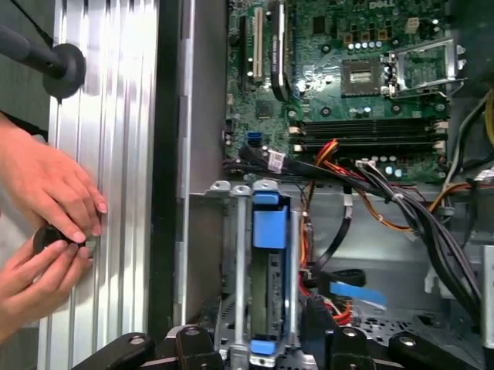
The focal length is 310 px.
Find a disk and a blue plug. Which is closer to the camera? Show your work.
Disk: pixel (271, 230), depth: about 21.8 cm
Blue plug: pixel (359, 294), depth: about 16.4 cm
Compare the depths: 16.4 < 21.8
Closer to the camera: blue plug
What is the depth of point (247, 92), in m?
0.37
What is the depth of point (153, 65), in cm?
42.9
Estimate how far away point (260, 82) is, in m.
0.37
